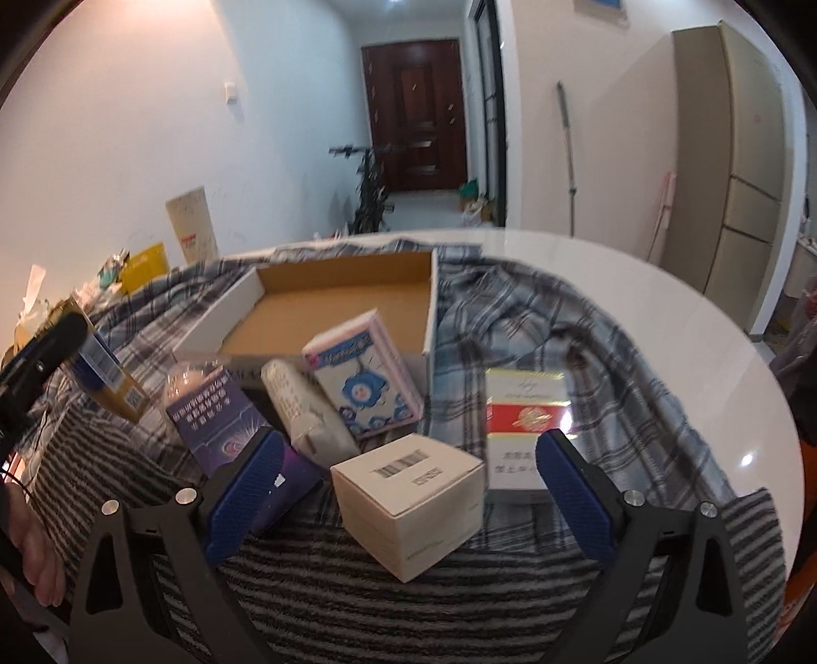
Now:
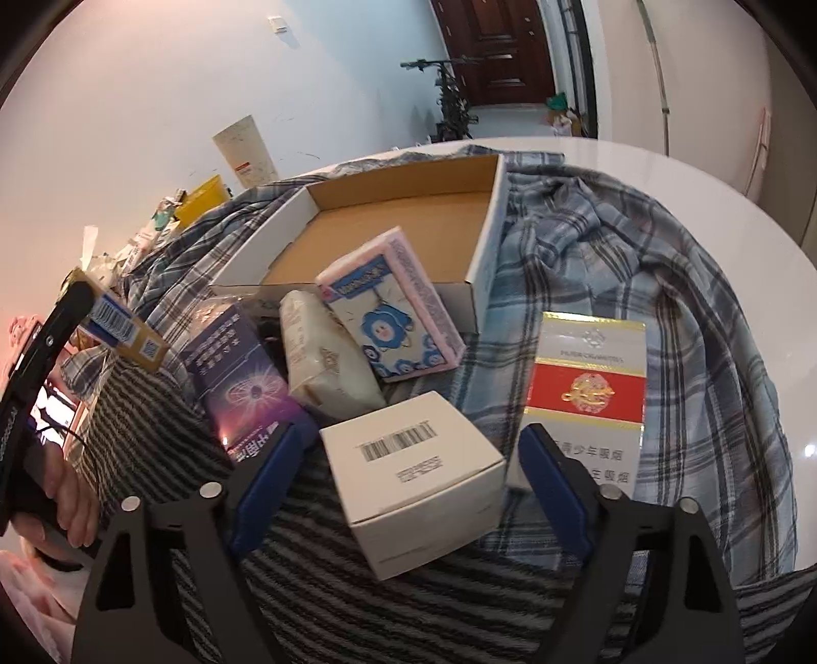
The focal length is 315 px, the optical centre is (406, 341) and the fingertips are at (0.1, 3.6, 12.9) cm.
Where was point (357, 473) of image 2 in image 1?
[380, 486]
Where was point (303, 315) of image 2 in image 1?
[290, 380]
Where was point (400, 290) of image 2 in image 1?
[379, 358]
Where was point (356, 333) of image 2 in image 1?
[335, 396]
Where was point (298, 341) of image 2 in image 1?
[294, 400]
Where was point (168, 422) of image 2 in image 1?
[143, 479]
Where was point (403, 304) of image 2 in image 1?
[381, 369]
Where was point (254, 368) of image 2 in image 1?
[249, 424]
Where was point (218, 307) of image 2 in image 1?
[193, 370]
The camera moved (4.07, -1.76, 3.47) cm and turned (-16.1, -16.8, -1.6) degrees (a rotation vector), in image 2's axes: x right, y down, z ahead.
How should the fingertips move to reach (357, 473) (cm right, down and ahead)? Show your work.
Match in image 1: (380, 486)
Lens distortion: small
With the camera's turn undone = (380, 486) rotated by (16.1, 16.8, 1.6) degrees = (470, 390)
Parallax in x = 470 - 357 = 113 px
Pixels from centre = 470 - 406 = 64 px
Depth = (focal length * move right - pixels from centre * move ahead) / parallax = (315 * 4.07 - 64 * 3.47) / 113 = (1282.05 - 222.08) / 113 = 1059.97 / 113 = 9.4 cm
Right of the camera: about -1.6 cm
Down from the camera: about 4.2 cm
Offset = (right, down, depth) - fingertips = (-1.6, 4.2, 9.4) - (0.1, 3.6, 12.9) = (-1.7, 0.6, -3.5) cm
Would closing now pinch that exact spot? maybe
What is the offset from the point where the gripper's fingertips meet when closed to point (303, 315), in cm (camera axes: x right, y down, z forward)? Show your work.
Match in image 1: (290, 380)
Lens distortion: small
With the camera's turn undone = (290, 380) rotated by (16.1, 16.8, 1.6) degrees = (388, 289)
Parallax in x = 388 - 303 = 85 px
Pixels from centre = 388 - 406 = -18 px
Depth = (focal length * move right - pixels from centre * move ahead) / parallax = (315 * 4.07 - (-18) * 3.47) / 85 = (1282.05 - (-62.46)) / 85 = 1344.51 / 85 = 15.8 cm
Right of the camera: about -5.4 cm
Down from the camera: about -1.3 cm
Offset = (right, down, depth) - fingertips = (-5.4, -1.3, 15.8) - (0.1, 3.6, 12.9) = (-5.5, -4.9, 2.9) cm
Would closing now pinch that exact spot? no
